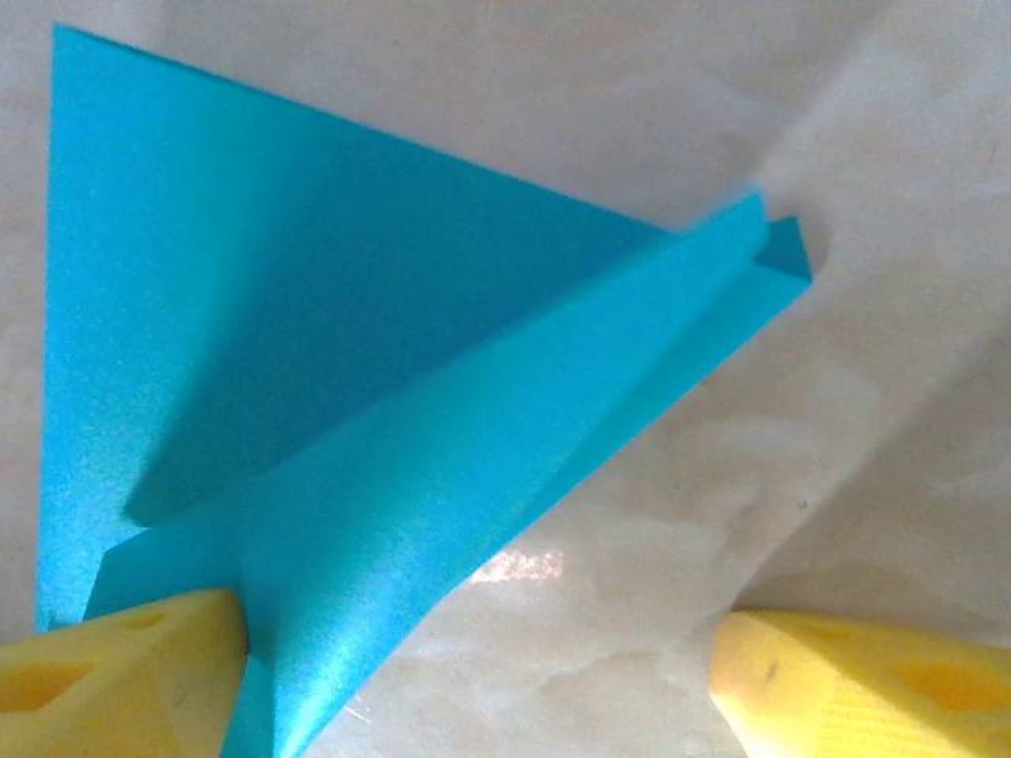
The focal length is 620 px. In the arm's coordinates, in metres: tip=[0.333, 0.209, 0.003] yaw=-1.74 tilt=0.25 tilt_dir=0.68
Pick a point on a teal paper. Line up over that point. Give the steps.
Teal paper: at (345, 348)
Spot straight below the gripper: (509, 620)
Offset right in the image ≈ -0.020 m
Offset up in the image ≈ 0.042 m
Image right, in the arm's axes = (cos(yaw), sin(yaw)) = (cos(-1.74), sin(-1.74)) = (-0.168, -0.986)
Image up, in the arm's axes = (-sin(yaw), cos(yaw)) = (0.986, -0.168)
Move = offset right × image right + offset up × image up = -0.020 × (-0.168, -0.986) + 0.042 × (0.986, -0.168) = (0.045, 0.013) m
New position = tip + move = (0.333, 0.209) + (0.045, 0.013) = (0.378, 0.222) m
Length of the move = √(0.045² + 0.013²) = 0.047 m
Lined up before moving (within 0.02 m)? 0.047 ≥ 0.02, so no
